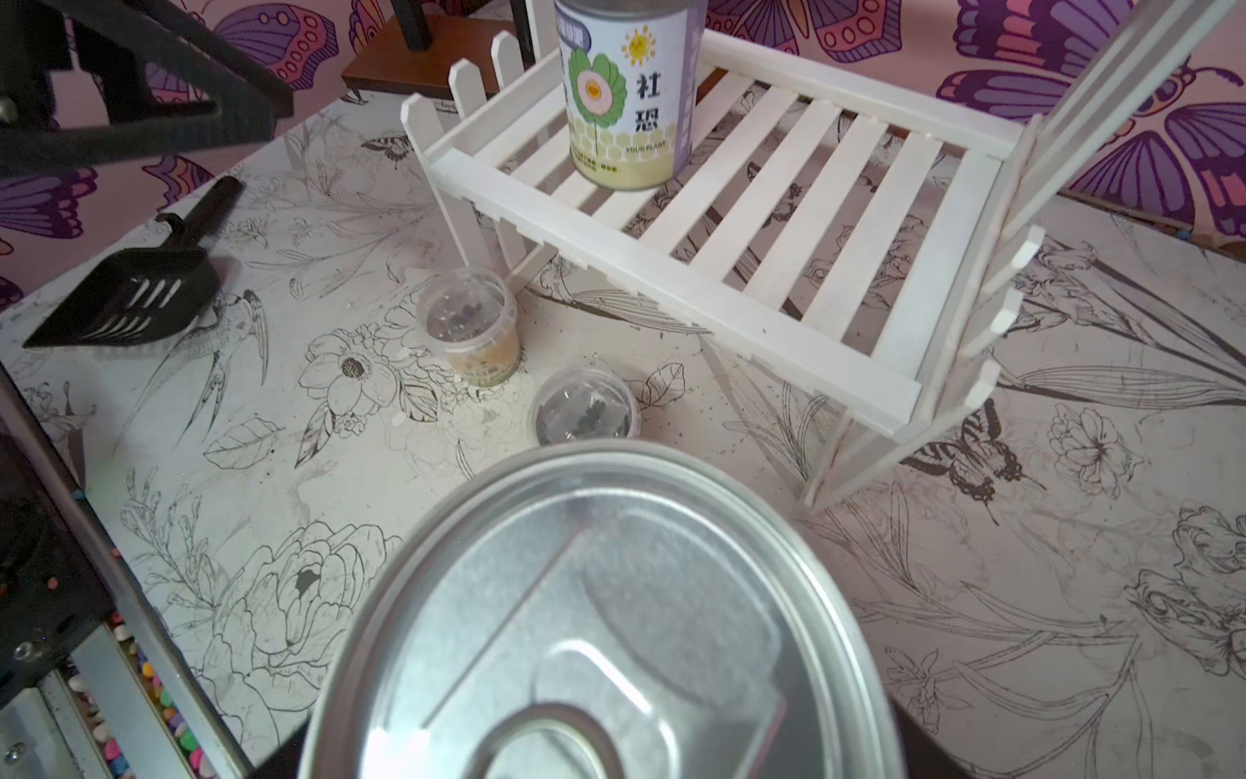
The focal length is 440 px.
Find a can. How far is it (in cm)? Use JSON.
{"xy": [607, 623], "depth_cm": 6.2}
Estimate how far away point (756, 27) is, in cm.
51.7
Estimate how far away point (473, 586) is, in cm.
6.6
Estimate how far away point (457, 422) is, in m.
0.340
